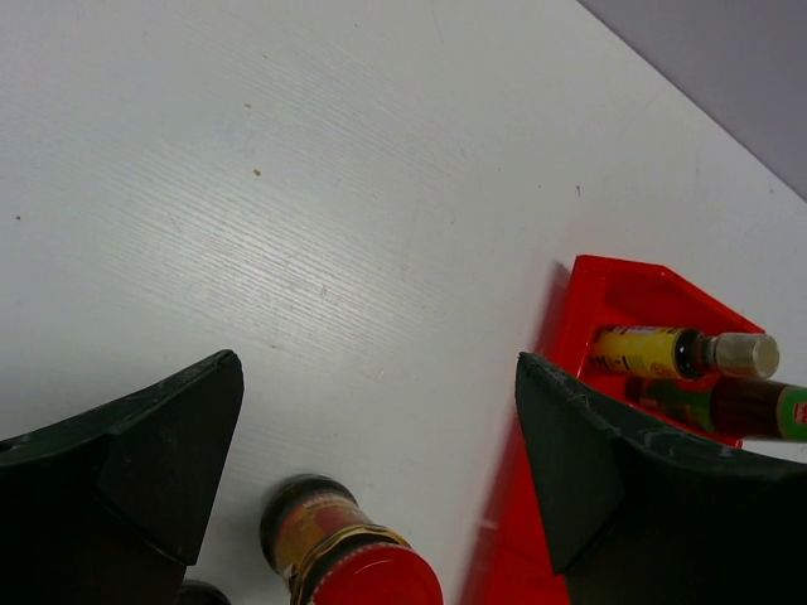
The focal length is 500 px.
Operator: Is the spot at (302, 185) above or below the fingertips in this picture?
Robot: above
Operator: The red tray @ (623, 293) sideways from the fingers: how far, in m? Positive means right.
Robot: +0.203
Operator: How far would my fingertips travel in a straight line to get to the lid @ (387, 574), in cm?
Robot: 12.3
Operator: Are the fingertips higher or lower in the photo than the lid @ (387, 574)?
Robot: higher
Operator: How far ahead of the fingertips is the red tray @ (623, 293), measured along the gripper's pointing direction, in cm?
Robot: 20.0
